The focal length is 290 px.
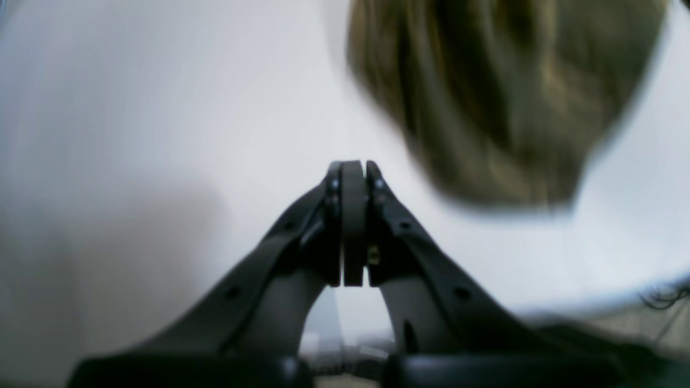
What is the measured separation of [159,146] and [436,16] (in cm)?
21.8

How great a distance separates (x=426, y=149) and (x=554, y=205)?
0.299 feet

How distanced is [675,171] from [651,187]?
21mm

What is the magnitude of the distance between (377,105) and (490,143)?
3.23 inches

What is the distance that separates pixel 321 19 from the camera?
21.5 centimetres

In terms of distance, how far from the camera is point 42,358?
185mm

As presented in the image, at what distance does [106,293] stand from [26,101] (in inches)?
6.50

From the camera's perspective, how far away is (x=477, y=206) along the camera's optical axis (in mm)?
195

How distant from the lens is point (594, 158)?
0.644 ft

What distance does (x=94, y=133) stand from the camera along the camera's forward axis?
8.27 inches

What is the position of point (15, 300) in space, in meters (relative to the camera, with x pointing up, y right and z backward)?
(-0.071, -0.228, -0.194)

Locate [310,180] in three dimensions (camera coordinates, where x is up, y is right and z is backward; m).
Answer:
(0.011, -0.027, -0.196)

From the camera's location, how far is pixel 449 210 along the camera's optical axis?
195 millimetres

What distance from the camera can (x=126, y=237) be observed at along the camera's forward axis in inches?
7.70

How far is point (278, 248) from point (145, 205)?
175mm

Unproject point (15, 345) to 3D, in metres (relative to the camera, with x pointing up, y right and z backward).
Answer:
(-0.098, -0.222, -0.187)

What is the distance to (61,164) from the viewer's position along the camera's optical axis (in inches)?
8.17

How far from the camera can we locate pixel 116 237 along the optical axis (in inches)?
7.73
